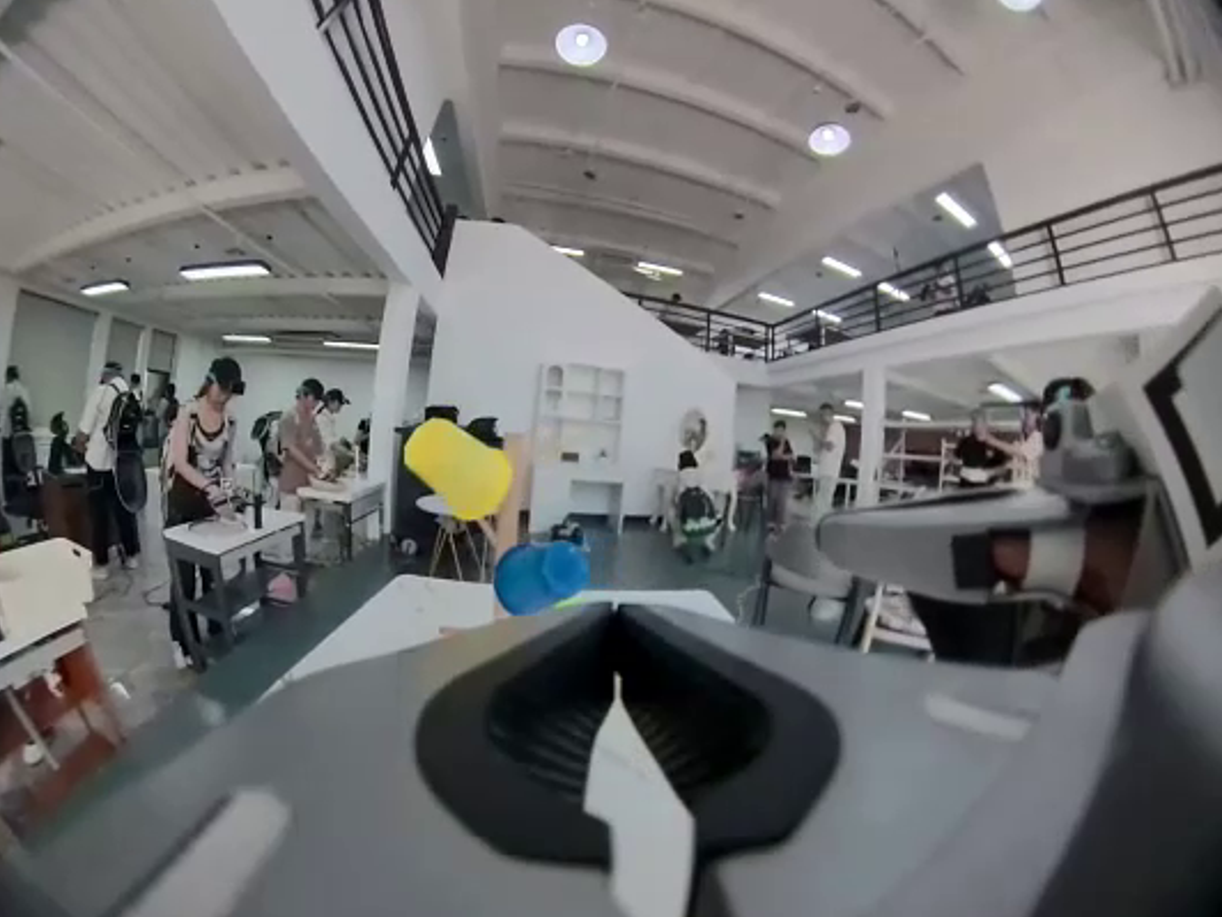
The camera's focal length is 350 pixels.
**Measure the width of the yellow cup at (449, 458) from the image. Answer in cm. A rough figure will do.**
5 cm.

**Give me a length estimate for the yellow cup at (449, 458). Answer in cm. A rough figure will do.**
10 cm.

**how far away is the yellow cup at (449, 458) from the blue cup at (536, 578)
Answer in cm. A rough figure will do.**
13 cm.

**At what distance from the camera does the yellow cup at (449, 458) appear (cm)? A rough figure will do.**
26 cm.

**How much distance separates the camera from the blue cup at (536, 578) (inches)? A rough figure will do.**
11 in.

